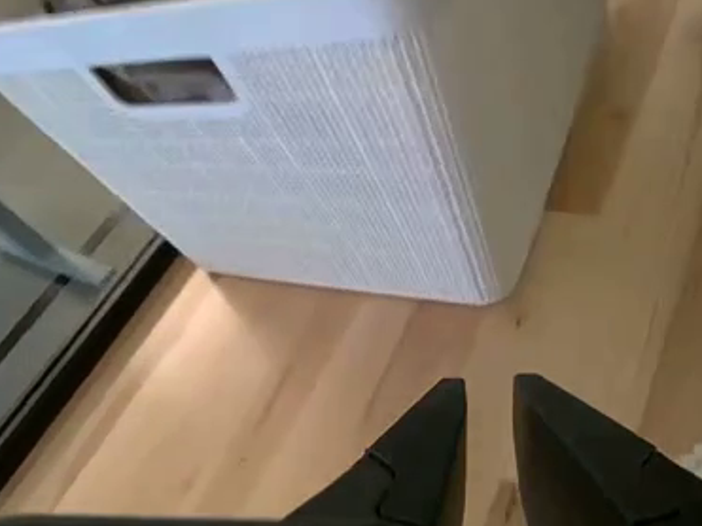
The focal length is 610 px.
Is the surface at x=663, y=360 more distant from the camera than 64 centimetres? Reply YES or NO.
NO
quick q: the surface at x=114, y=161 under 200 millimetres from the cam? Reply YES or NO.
NO
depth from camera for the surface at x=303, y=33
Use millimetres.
Estimated at 241 millimetres.
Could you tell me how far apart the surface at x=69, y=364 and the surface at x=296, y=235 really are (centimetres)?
It comes to 20.8 centimetres.
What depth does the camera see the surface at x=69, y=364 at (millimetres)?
Somewhere near 462 millimetres.
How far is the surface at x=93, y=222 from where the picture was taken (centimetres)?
Around 231.6 centimetres.
